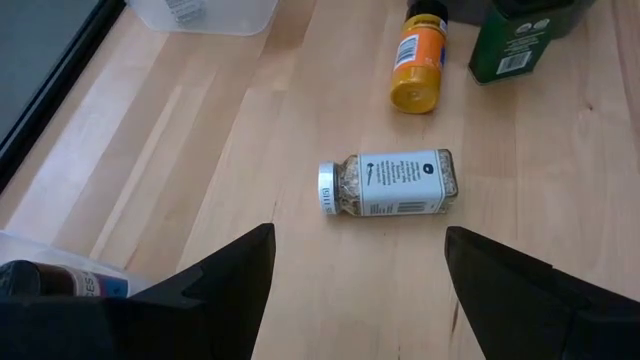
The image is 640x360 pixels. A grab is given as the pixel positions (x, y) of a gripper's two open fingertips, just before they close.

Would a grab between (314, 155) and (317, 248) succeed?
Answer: No

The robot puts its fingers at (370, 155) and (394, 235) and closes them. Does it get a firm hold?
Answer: Yes

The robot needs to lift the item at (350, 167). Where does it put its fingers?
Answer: [[393, 149], [410, 239]]

